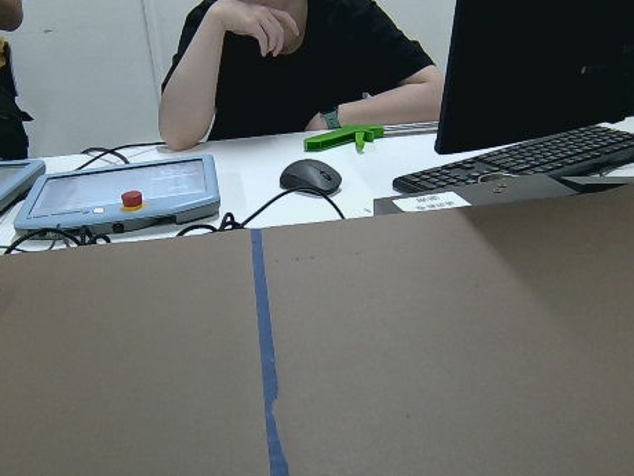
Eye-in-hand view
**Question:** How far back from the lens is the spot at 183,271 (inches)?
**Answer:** 22.4 inches

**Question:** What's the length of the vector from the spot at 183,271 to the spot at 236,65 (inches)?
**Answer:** 31.4 inches

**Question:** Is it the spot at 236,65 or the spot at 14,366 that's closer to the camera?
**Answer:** the spot at 14,366

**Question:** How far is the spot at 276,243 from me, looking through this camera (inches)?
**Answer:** 24.1 inches

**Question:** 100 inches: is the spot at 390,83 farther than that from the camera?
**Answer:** no

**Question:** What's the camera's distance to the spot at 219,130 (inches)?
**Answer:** 52.0 inches

